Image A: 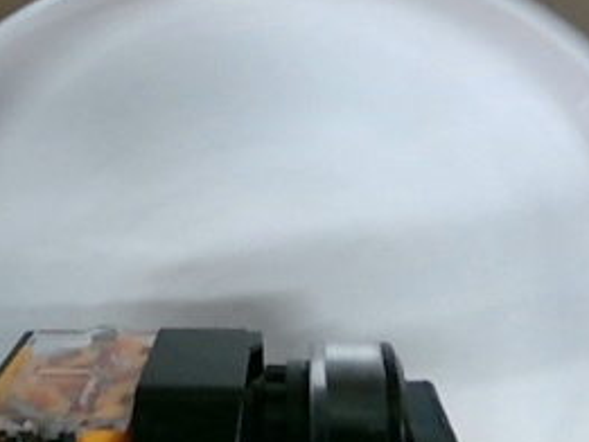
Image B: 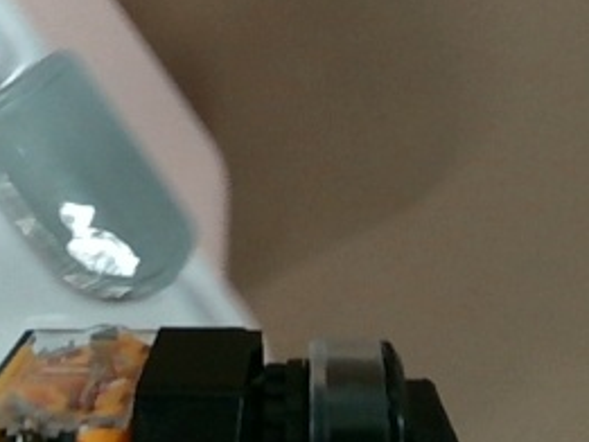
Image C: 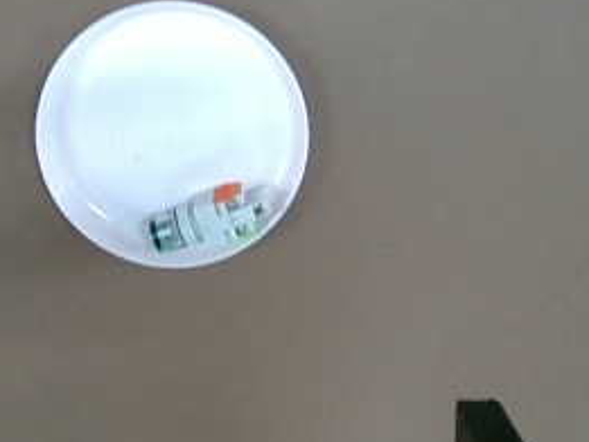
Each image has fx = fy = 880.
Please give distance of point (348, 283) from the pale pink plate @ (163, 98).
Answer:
18.7 cm
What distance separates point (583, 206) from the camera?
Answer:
63.2 cm
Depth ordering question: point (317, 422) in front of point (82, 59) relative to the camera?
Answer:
no
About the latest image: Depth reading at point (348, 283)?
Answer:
64.1 cm
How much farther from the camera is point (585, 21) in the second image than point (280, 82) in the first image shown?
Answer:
17.0 cm
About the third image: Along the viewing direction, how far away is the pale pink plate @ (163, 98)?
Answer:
58.9 cm
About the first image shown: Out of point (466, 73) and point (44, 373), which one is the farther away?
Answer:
point (466, 73)
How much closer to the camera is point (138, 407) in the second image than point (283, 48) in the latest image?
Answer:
45.4 cm
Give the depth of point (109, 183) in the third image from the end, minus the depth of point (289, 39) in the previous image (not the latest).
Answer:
-17.4 cm
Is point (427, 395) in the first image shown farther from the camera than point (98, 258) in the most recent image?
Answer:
no
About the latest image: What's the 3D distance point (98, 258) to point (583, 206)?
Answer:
34.6 cm
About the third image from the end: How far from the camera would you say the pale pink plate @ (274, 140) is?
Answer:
17.7 cm
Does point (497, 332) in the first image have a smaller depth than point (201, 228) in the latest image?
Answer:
yes
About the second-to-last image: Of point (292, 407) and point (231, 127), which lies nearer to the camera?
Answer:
point (292, 407)
